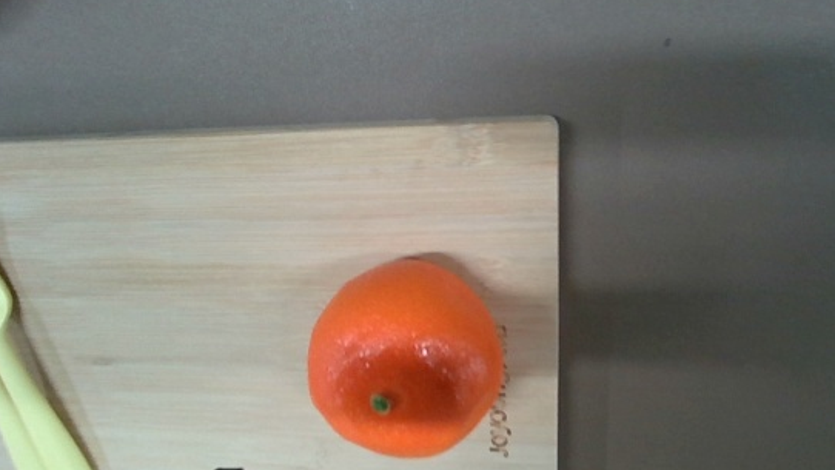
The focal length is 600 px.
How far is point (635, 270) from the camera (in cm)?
25.1
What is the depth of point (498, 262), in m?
0.245
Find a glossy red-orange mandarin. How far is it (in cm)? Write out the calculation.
Position in the image: (409, 356)
Endpoints: (335, 431), (473, 292)
Span in the image = √((473 - 335)² + (431 - 292)²) = 196 px
Physical span ≈ 7.3 cm
Distance = focal length × physical span / span in the image = 600 × 7.3 / 196 = 22.3 cm
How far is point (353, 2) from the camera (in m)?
0.225
